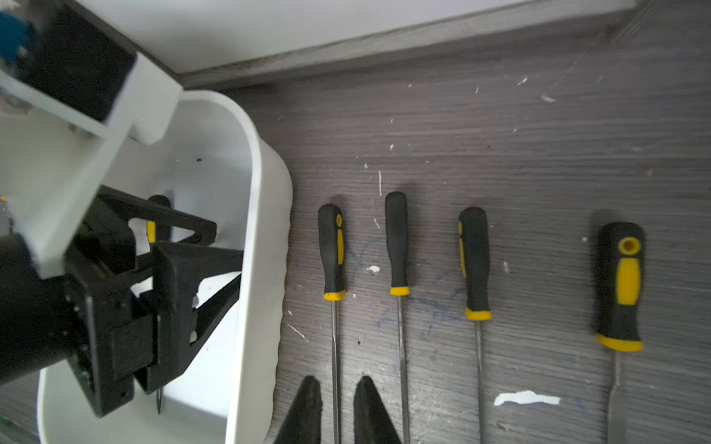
**For pixel 670,28 and pixel 164,79, whose distance to the camera is larger?**
pixel 670,28

**Say the depth of the file at pixel 332,256.**
18.2 cm

**depth of pixel 294,181**
21.0 cm

**distance the file at pixel 332,256 and pixel 255,23**
13.7 cm

